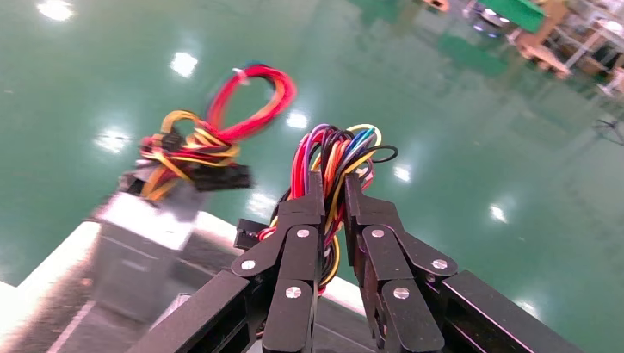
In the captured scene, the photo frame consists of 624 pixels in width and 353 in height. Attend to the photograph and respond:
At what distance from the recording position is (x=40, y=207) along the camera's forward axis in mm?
1270

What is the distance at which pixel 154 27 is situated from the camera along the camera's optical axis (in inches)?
87.86

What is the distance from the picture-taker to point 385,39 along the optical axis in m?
3.627

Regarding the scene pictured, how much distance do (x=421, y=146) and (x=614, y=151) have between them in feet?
9.280

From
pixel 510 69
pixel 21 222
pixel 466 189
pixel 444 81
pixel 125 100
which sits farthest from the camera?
pixel 510 69

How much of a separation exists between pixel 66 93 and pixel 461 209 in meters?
2.149

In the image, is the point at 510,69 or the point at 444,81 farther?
the point at 510,69

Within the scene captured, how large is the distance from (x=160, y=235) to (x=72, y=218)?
1.223 metres

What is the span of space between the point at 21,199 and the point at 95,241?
4.096 ft

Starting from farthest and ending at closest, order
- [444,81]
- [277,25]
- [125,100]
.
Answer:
1. [444,81]
2. [277,25]
3. [125,100]

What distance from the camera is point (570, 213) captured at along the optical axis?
2.710 metres

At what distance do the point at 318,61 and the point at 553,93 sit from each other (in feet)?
11.653

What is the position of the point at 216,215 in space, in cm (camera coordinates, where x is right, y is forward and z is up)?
(-39.8, 156.0, -16.3)

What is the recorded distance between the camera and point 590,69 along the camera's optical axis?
6.206 metres

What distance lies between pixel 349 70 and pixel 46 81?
1.962 meters

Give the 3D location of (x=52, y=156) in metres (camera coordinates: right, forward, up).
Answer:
(-0.991, 1.419, 0.077)

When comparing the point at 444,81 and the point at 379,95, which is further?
the point at 444,81

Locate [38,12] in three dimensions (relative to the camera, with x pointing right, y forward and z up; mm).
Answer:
(-1417, 1924, 850)

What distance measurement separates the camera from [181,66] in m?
2.084

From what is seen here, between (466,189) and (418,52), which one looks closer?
(466,189)

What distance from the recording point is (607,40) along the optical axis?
592.2 centimetres

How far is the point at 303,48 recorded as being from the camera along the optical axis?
2837 millimetres

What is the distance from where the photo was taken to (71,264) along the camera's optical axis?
13.53 inches
